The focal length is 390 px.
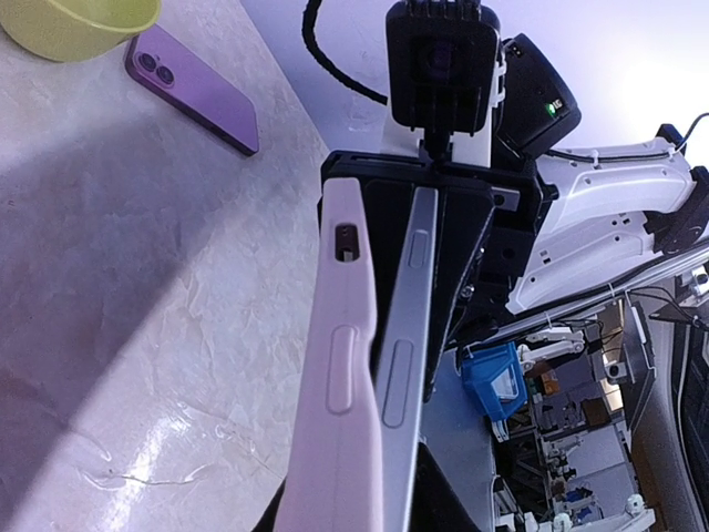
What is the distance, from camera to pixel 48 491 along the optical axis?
96 millimetres

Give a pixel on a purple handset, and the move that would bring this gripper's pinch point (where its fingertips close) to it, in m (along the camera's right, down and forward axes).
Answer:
(188,89), offset (-0.130, -0.188, 0.168)

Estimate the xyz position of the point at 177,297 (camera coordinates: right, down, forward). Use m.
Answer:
(-0.099, 0.017, 0.201)

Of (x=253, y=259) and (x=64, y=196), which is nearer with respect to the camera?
(x=64, y=196)

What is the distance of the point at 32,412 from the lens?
105 mm

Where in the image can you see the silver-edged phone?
(401, 333)

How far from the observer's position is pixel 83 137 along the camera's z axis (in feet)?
0.553

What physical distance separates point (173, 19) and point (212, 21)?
79 millimetres

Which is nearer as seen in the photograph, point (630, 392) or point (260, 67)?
point (260, 67)

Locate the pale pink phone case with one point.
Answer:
[338,377]

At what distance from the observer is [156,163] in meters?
0.219

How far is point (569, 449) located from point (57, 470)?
12.319 feet

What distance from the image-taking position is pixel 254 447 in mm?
209

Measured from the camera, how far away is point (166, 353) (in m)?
0.180

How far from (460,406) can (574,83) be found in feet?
1.940

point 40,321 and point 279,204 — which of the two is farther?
point 279,204

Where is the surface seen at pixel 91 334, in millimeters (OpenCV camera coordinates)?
(-117, 30, 144)

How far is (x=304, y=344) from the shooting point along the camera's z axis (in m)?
0.303

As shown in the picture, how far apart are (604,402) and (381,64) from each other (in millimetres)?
3821

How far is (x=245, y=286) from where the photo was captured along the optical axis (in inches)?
10.31
